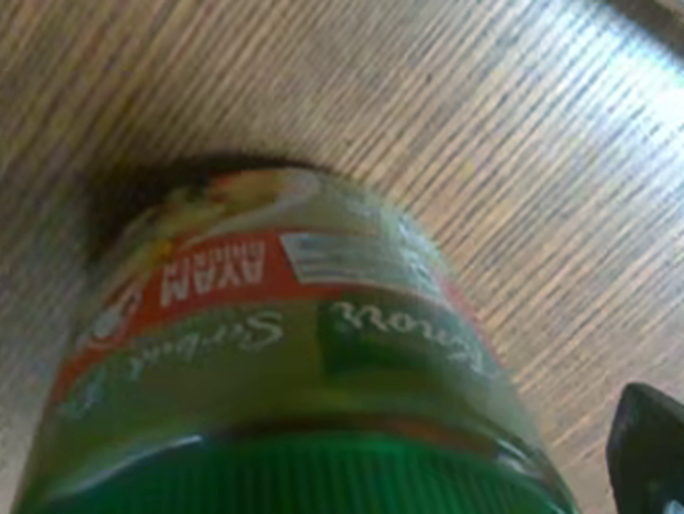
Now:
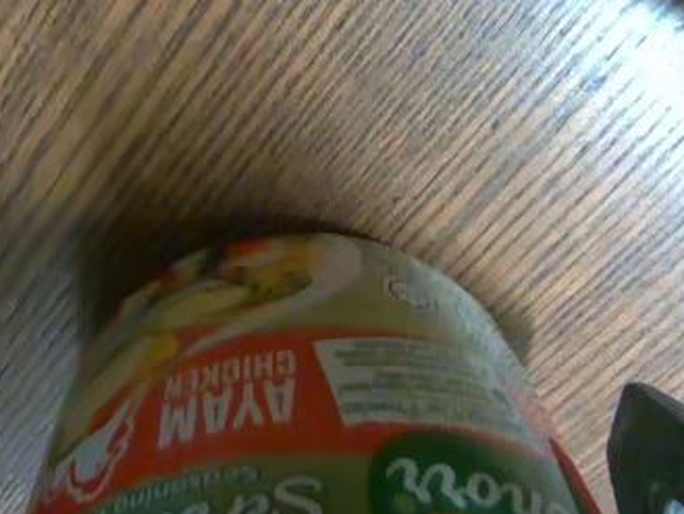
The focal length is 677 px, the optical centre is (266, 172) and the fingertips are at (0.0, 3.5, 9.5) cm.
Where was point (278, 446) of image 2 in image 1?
[251, 296]
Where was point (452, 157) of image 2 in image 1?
[394, 105]
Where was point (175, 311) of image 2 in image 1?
[169, 223]
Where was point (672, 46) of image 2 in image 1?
[570, 11]
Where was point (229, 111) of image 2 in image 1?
[209, 68]
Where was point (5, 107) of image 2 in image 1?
[27, 65]
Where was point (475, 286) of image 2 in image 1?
[420, 217]
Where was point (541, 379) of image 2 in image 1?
[482, 303]
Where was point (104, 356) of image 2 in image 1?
[109, 266]
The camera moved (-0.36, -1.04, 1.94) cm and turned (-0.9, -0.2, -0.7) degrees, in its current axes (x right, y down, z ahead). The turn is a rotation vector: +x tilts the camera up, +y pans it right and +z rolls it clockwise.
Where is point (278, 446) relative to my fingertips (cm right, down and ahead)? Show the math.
Match in image 1: (251, 296)
Lens distortion: small
Corrected for the turn = (251, 296) rotated by (0.9, 0.2, 0.7) degrees = (252, 285)
Parallax in y = 285 - 446 = -161 px
Pixels from centre = 285 - 172 = 113 px
Depth = (focal length × move down - pixels from centre × move ahead) / parallax = (677 × (-1.04) - 113 × 1.94) / (-161) = (-704.08 - 219.22) / (-161) = -923.3 / (-161) = 5.7 cm
Right of the camera = (x - centre x) × depth / focal length = (278 - 266) × 5.7 / 677 = 0.1 cm
Down from the camera = (y - centre y) × depth / focal length = (446 - 172) × 5.7 / 677 = 2.3 cm
From the fingertips = (right, down, depth) - fingertips = (0.1, 2.3, 5.7) - (0.0, 3.5, 9.5) = (0.1, -1.2, -3.8) cm
Between the fingers? no
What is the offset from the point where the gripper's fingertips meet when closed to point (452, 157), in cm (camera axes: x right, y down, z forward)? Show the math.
Match in image 1: (394, 105)
Lens distortion: small
Corrected for the turn = (394, 105) rotated by (0.9, 0.2, 0.7) degrees = (398, 96)
Parallax in y = 96 - 157 = -61 px
Pixels from centre = 96 - 172 = -76 px
Depth = (focal length × move down - pixels from centre × move ahead) / parallax = (677 × (-1.04) - (-76) × 1.94) / (-61) = (-704.08 - (-147.44)) / (-61) = -556.64 / (-61) = 9.1 cm
Right of the camera = (x - centre x) × depth / focal length = (452 - 266) × 9.1 / 677 = 2.5 cm
Down from the camera = (y - centre y) × depth / focal length = (157 - 172) × 9.1 / 677 = -0.2 cm
From the fingertips = (right, down, depth) - fingertips = (2.5, -0.2, 9.1) - (0.0, 3.5, 9.5) = (2.5, -3.7, -0.4) cm
Between the fingers? no
